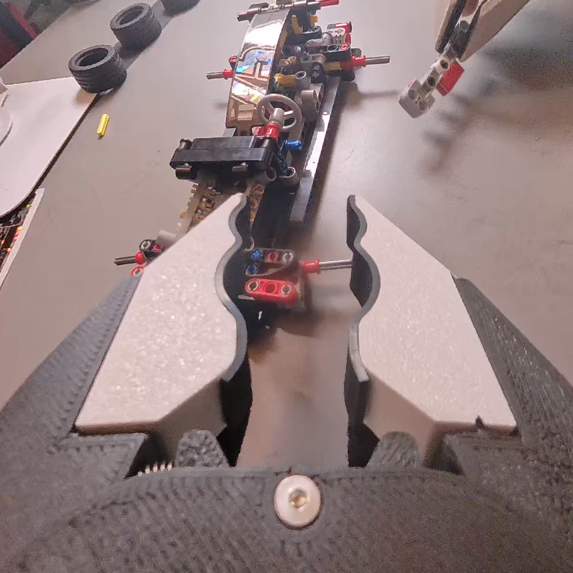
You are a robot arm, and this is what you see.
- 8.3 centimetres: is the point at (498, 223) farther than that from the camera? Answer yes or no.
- yes
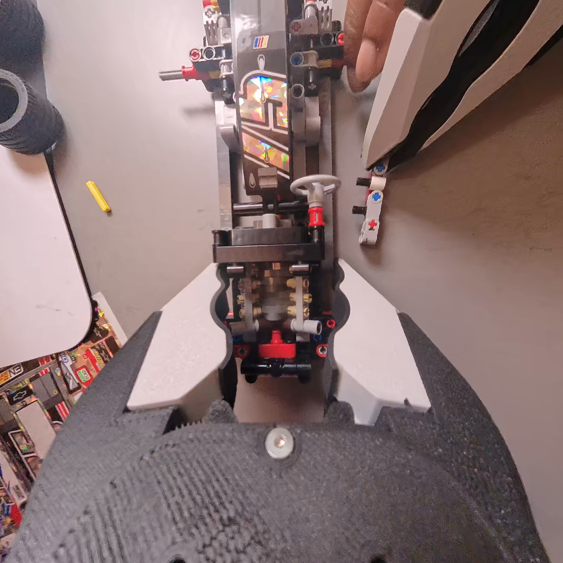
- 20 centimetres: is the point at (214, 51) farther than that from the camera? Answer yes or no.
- no
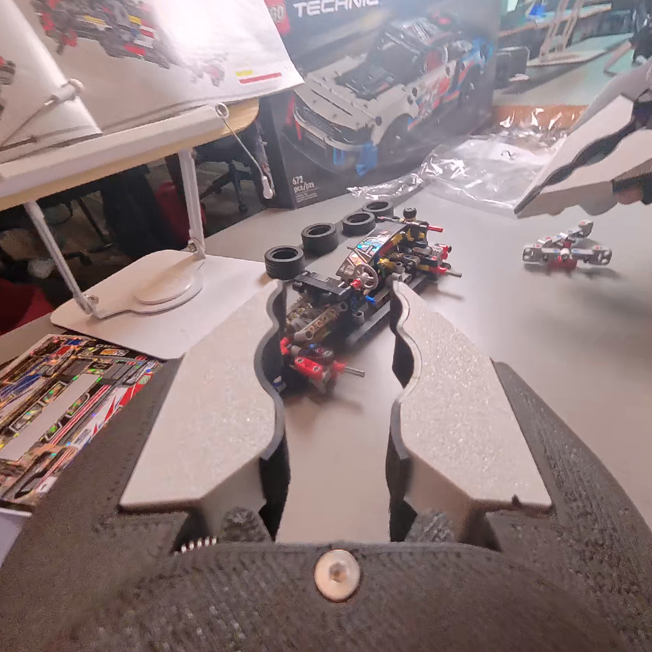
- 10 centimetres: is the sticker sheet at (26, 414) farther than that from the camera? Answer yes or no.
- yes
